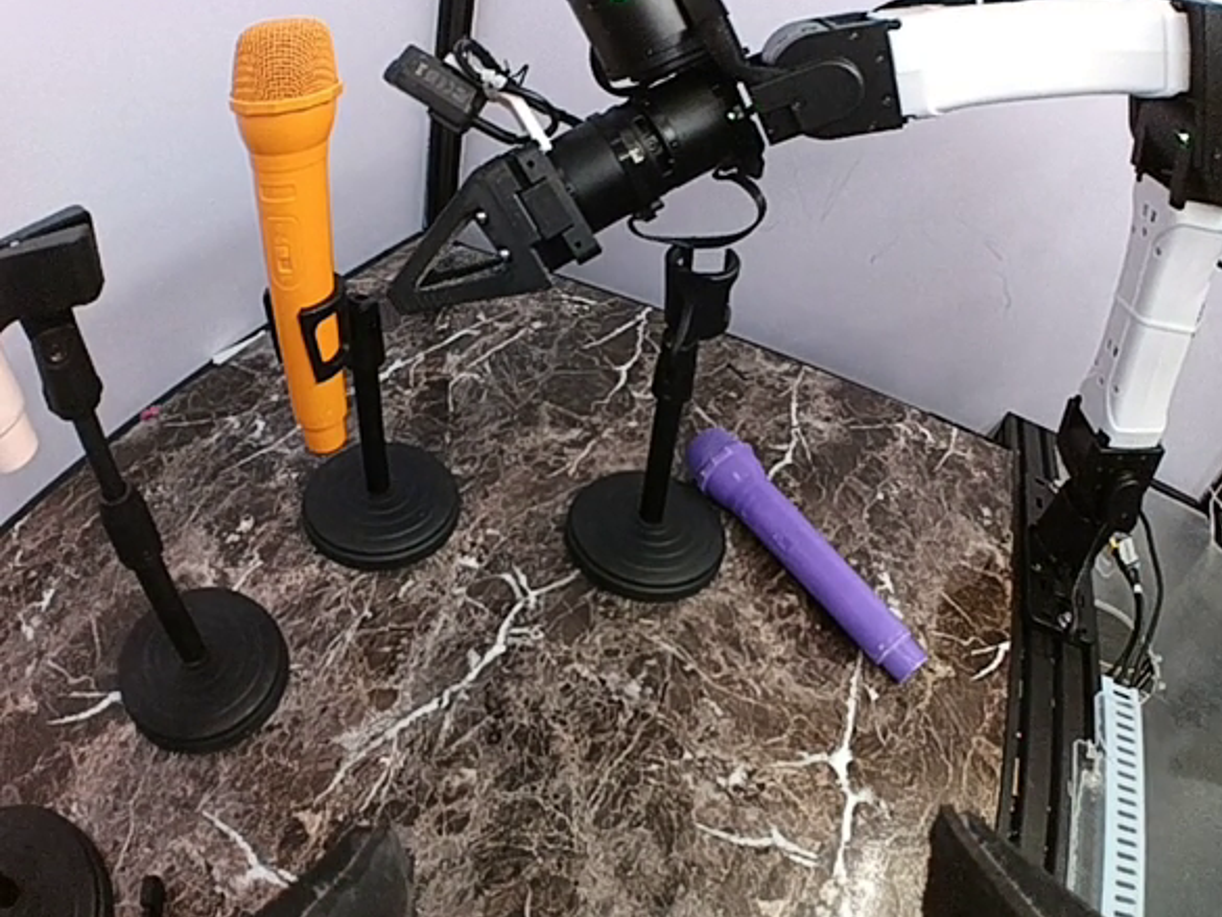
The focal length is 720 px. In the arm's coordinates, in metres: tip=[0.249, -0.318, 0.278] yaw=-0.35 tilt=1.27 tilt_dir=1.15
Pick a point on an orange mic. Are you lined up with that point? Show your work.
Orange mic: pixel (285, 74)
Where the gripper would land, going straight down: below the picture
Gap right in the picture ≈ -0.155 m
Gap up in the picture ≈ 0.243 m
Picture right, in the arm's axes = (cos(yaw), sin(yaw)) = (cos(-0.35), sin(-0.35)) = (0.939, -0.343)
Picture up, in the arm's axes = (-sin(yaw), cos(yaw)) = (0.343, 0.939)
Move = gap right × picture right + gap up × picture up = -0.155 × (0.939, -0.343) + 0.243 × (0.343, 0.939) = (-0.062, 0.281) m
New position = tip + move = (0.249, -0.318) + (-0.062, 0.281) = (0.187, -0.037) m
Length of the move = √((-0.062)² + 0.281²) = 0.288 m
Lined up (within 0.02 m)? 0.288 ≥ 0.02, so no
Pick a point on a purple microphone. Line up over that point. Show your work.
Purple microphone: pixel (725, 466)
Where the gripper would land, going straight down: below the picture
Gap right in the picture ≈ 0.092 m
Gap up in the picture ≈ 0.360 m
Picture right, in the arm's axes = (cos(yaw), sin(yaw)) = (cos(-0.35), sin(-0.35)) = (0.939, -0.343)
Picture up, in the arm's axes = (-sin(yaw), cos(yaw)) = (0.343, 0.939)
Move = gap right × picture right + gap up × picture up = 0.092 × (0.939, -0.343) + 0.360 × (0.343, 0.939) = (0.210, 0.306) m
New position = tip + move = (0.249, -0.318) + (0.210, 0.306) = (0.459, -0.012) m
Length of the move = √(0.210² + 0.306²) = 0.371 m
Lined up before moving (within 0.02 m)? 0.371 ≥ 0.02, so no
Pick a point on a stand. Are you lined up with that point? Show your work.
Stand: pixel (642, 529)
Where the gripper would land, going straight down: below the picture
Gap right in the picture ≈ 0.034 m
Gap up in the picture ≈ 0.306 m
Picture right, in the arm's axes = (cos(yaw), sin(yaw)) = (cos(-0.35), sin(-0.35)) = (0.939, -0.343)
Picture up, in the arm's axes = (-sin(yaw), cos(yaw)) = (0.343, 0.939)
Move = gap right × picture right + gap up × picture up = 0.034 × (0.939, -0.343) + 0.306 × (0.343, 0.939) = (0.137, 0.276) m
New position = tip + move = (0.249, -0.318) + (0.137, 0.276) = (0.386, -0.042) m
Length of the move = √(0.137² + 0.276²) = 0.308 m
Lined up (within 0.02 m)? 0.308 ≥ 0.02, so no
